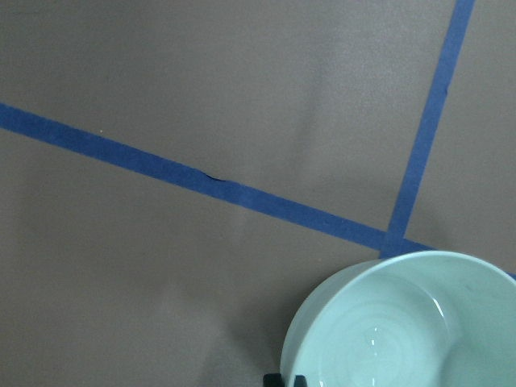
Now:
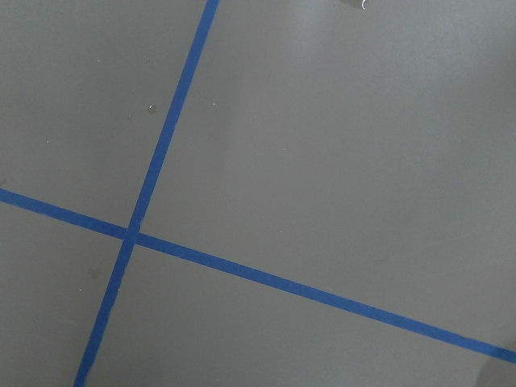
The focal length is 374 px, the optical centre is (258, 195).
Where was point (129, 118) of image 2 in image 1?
out of view
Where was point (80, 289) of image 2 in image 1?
out of view
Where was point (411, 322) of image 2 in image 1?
[106, 144]
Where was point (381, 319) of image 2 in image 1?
[40, 136]
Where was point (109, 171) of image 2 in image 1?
out of view
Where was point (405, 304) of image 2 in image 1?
[94, 107]
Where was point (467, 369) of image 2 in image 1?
[221, 239]
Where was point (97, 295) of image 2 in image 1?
out of view
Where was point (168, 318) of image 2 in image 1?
out of view
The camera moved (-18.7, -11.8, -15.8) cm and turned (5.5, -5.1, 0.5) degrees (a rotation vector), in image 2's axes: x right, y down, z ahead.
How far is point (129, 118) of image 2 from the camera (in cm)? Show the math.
In image 1: out of view, so can't triangulate
Depth by eye ~ 32.0 cm
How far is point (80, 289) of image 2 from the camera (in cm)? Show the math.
In image 1: out of view, so can't triangulate
Depth by eye ~ 31.1 cm
